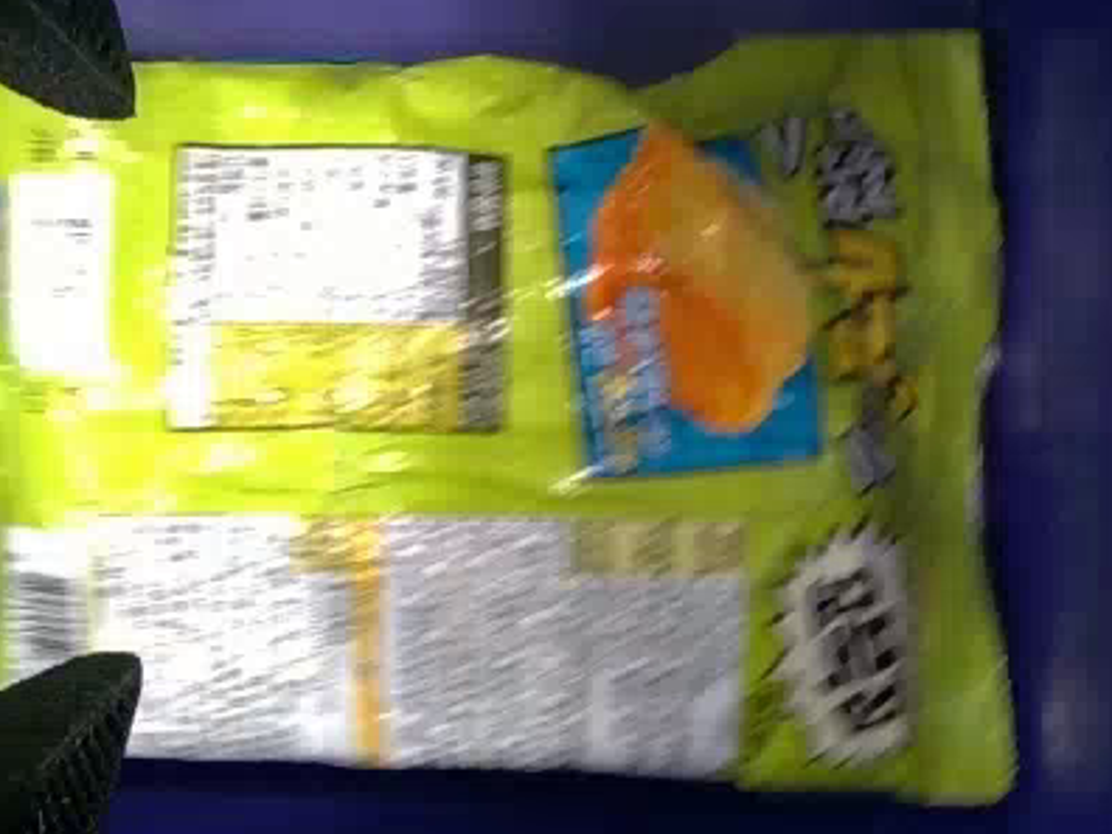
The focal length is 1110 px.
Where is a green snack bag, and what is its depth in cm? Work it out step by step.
Pixel: (478, 445)
Edge pixels: (449, 59), (456, 764)
Size in pixels = √((456 − 449)² + (764 − 59)²) = 705 px
Actual size ≈ 14.6 cm
Depth = focal length × actual size ÷ size in pixels = 1110 × 14.6 ÷ 705 = 23.0 cm
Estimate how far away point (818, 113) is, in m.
0.23
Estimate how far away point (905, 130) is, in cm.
23.8
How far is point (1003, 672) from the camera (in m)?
0.25
